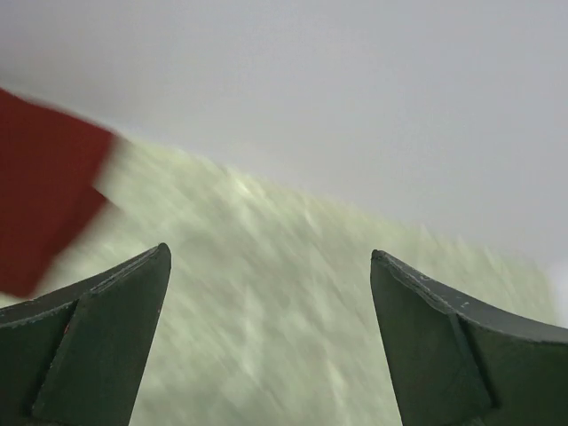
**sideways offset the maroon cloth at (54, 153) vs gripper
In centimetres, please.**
For the maroon cloth at (54, 153): 26.3 cm left.

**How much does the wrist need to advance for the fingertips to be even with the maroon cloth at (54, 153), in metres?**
Approximately 0.225 m.

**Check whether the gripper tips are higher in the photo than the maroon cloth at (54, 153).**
No.

